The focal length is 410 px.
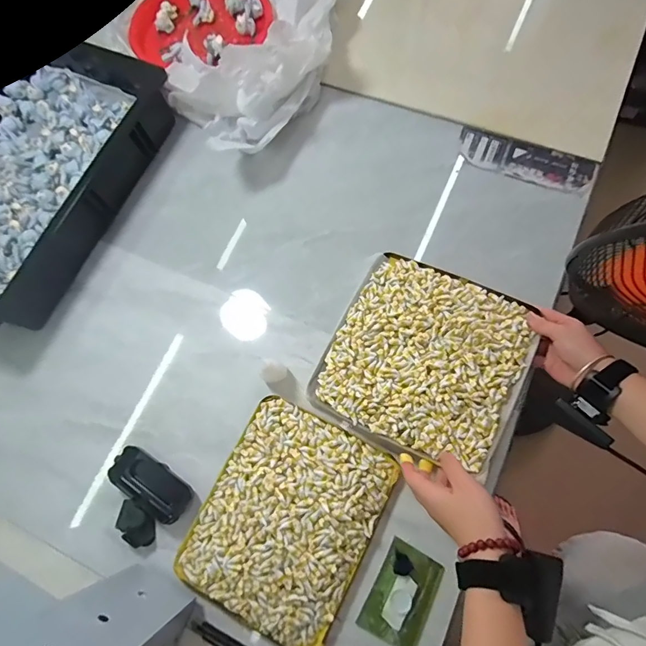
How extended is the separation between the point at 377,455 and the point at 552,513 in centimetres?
86.1

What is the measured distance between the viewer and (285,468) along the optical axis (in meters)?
0.502

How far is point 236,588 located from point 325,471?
16.6 centimetres

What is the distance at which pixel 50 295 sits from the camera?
625 mm

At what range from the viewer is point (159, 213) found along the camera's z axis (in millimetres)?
657

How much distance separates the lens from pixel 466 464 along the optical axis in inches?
18.14

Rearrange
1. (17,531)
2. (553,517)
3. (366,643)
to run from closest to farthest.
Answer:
(366,643) < (17,531) < (553,517)

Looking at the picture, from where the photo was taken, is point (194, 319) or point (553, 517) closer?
point (194, 319)

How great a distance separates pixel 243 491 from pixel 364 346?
23.6cm

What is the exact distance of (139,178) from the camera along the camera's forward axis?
67.0cm

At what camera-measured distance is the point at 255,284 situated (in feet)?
2.022

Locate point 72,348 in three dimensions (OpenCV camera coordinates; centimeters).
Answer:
(-37.0, 3.9, 61.5)

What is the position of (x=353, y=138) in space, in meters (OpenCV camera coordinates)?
(0.050, -0.297, 0.669)

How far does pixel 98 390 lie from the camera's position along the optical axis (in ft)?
1.942

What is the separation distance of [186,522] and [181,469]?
6.4 cm

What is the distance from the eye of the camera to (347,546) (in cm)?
47.1

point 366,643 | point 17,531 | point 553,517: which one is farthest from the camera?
point 553,517

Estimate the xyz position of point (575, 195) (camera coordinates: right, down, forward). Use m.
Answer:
(0.369, -0.185, 0.593)

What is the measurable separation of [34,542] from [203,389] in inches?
11.23

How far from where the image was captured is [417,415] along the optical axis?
0.484 meters

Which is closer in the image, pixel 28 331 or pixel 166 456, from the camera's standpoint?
pixel 166 456

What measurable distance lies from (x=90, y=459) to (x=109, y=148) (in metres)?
0.450

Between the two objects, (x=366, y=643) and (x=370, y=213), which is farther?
(x=370, y=213)
